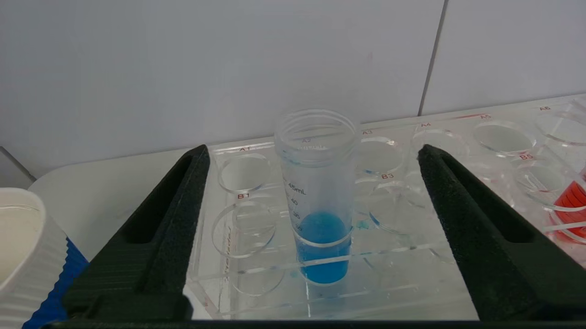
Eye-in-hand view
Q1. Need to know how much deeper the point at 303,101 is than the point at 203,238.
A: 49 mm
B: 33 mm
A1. A

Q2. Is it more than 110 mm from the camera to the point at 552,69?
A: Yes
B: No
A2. A

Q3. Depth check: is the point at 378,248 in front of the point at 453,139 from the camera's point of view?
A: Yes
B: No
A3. A

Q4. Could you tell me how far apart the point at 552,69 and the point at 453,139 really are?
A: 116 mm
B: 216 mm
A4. A

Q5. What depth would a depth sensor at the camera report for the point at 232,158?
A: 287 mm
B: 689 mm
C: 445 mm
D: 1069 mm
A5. A

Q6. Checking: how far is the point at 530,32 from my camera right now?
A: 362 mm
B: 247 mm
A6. B

